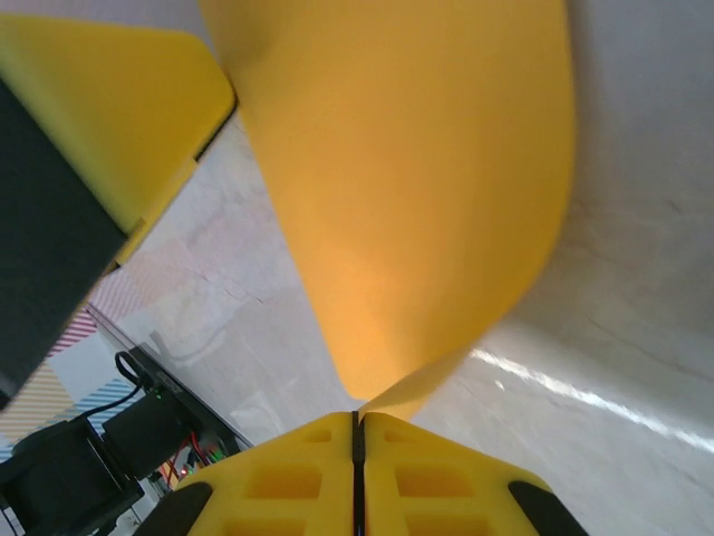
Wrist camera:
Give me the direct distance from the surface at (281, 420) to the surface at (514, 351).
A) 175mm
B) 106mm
A

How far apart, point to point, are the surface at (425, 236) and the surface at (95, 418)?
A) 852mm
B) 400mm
B

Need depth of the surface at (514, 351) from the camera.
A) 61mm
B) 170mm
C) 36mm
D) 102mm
D

